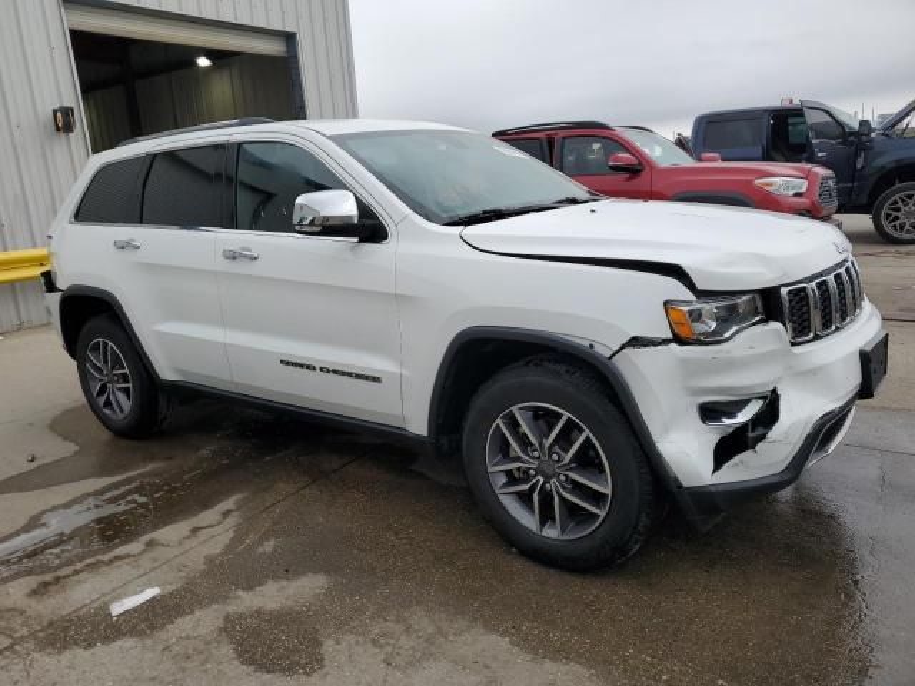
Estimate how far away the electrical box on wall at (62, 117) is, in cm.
872.7
